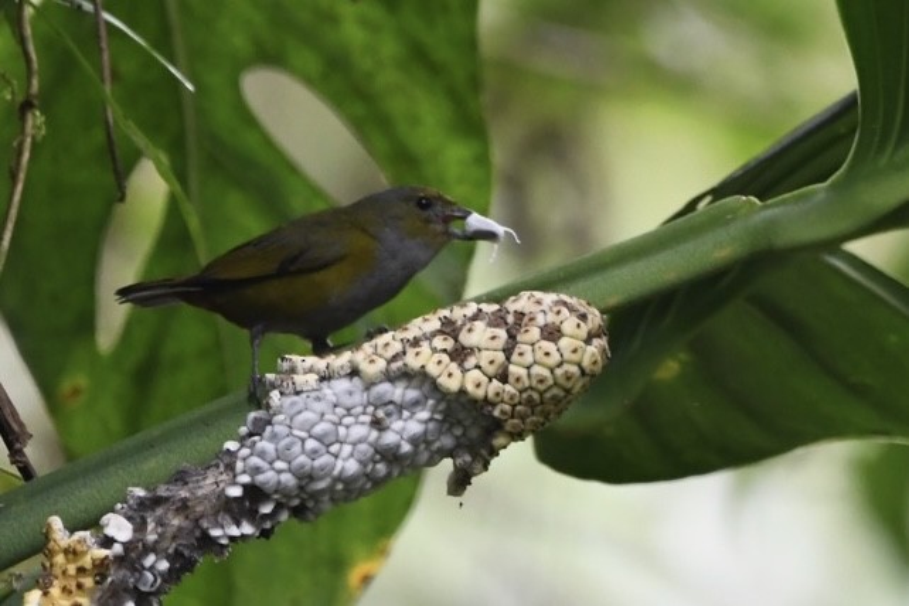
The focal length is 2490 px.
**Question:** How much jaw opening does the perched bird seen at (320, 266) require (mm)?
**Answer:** 35

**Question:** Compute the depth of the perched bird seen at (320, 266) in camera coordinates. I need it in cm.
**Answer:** 65.2

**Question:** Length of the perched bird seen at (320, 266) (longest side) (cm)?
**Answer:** 9.9

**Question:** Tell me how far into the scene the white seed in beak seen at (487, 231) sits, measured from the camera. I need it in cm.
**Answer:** 62.9

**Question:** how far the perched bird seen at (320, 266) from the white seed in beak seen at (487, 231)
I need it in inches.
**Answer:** 2.0

